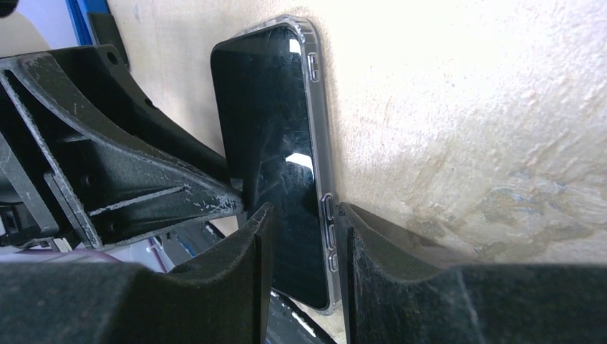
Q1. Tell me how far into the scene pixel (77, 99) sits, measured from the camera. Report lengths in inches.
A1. 6 inches

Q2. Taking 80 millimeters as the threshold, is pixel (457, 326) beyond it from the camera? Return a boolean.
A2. false

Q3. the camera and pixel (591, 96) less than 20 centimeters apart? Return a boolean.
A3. true

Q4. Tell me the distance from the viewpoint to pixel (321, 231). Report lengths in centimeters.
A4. 15 centimeters

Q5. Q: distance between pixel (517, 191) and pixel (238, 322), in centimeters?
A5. 9 centimeters

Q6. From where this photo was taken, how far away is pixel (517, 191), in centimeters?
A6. 9 centimeters

